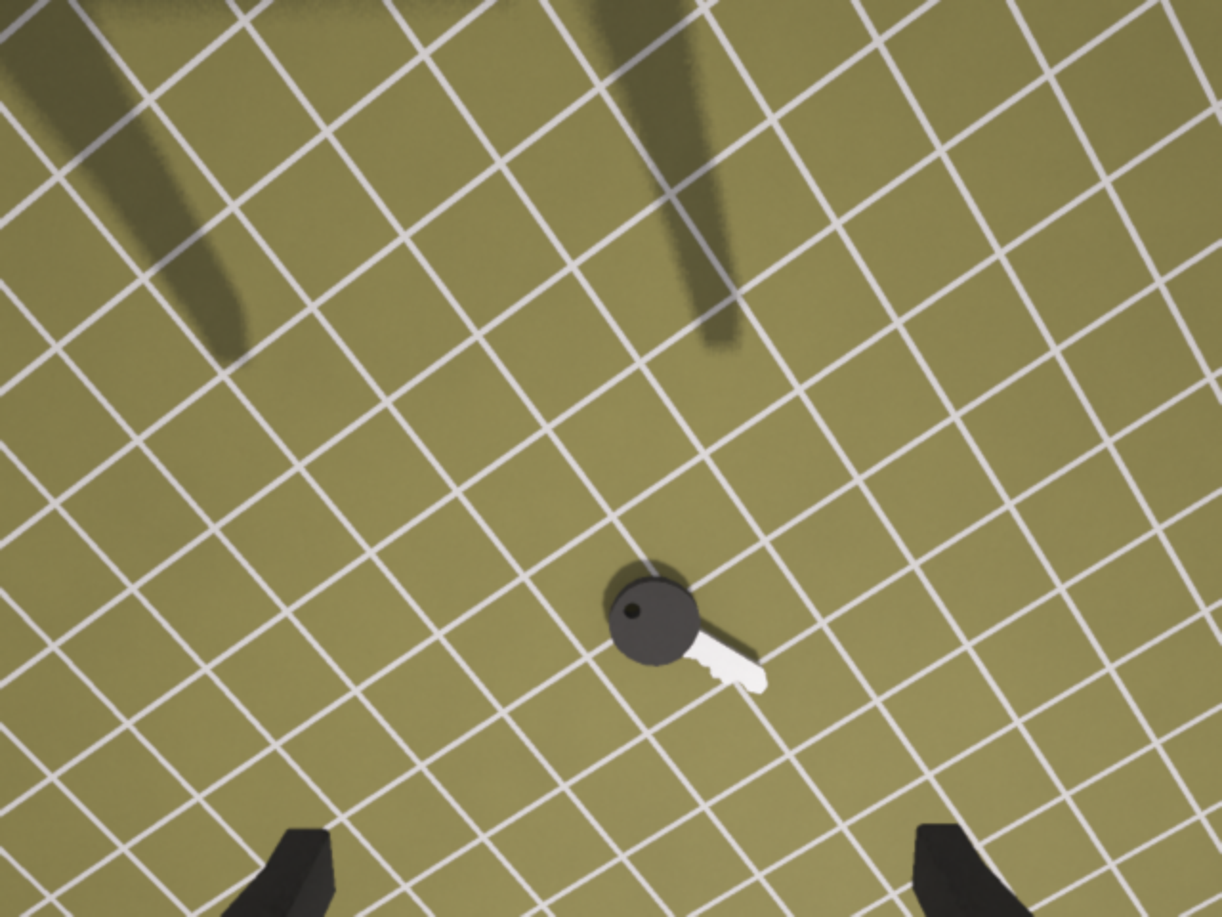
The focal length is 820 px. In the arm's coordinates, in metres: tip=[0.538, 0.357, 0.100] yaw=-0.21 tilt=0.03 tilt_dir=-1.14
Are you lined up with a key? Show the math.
Key: at (674, 633)
Where the gripper would land: (615, 657)
Offset right in the picture: about 0.014 m
Offset up in the picture: about 0.008 m
Picture right, in the arm's axes = (cos(yaw), sin(yaw)) = (cos(-0.21), sin(-0.21)) = (0.978, -0.208)
Picture up, in the arm's axes = (-sin(yaw), cos(yaw)) = (0.208, 0.978)
Move = offset right * picture right + offset up * picture up = 0.014 * (0.978, -0.208) + 0.008 * (0.208, 0.978) = (0.015, 0.005) m
Target = tip + move = (0.538, 0.357) + (0.015, 0.005) = (0.553, 0.362) m
Distance to move = sqrt(0.015^2 + 0.005^2) = 0.016 m
Lined up (within 0.02 m)? 0.016 < 0.02, so yes
